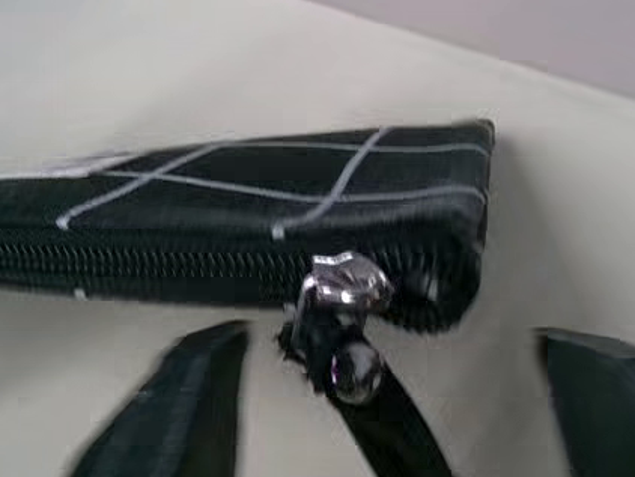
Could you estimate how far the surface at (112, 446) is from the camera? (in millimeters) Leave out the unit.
64
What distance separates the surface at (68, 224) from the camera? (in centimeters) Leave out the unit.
11.4
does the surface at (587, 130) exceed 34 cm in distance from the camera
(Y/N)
N
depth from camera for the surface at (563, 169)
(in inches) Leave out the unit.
7.7
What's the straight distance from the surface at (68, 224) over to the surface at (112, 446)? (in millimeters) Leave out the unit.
61
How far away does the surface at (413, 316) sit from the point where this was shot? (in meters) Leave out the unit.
0.089
